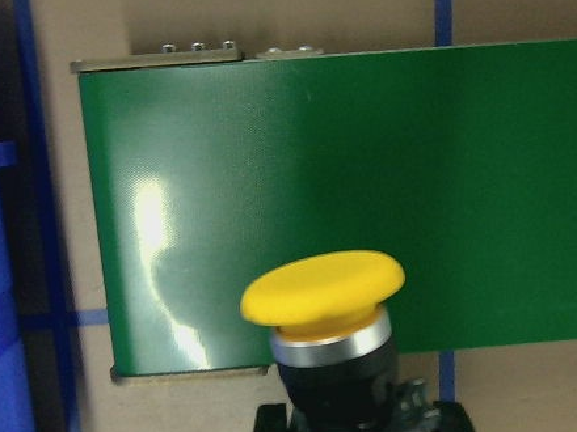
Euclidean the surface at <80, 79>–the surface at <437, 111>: 17.0 centimeters.
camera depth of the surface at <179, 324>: 31.0 centimeters.
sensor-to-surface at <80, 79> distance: 29.1 centimeters.
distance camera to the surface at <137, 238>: 30.3 centimeters.
